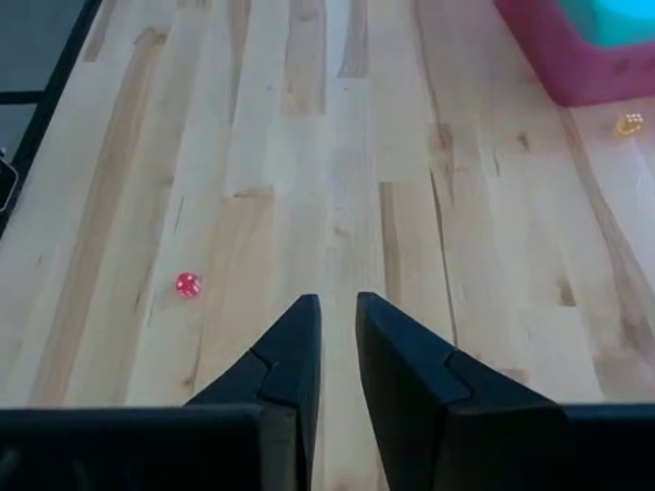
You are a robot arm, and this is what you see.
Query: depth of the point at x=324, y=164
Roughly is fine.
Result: 39 cm
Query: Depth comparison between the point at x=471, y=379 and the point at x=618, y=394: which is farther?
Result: the point at x=618, y=394
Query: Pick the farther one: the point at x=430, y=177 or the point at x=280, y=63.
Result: the point at x=280, y=63
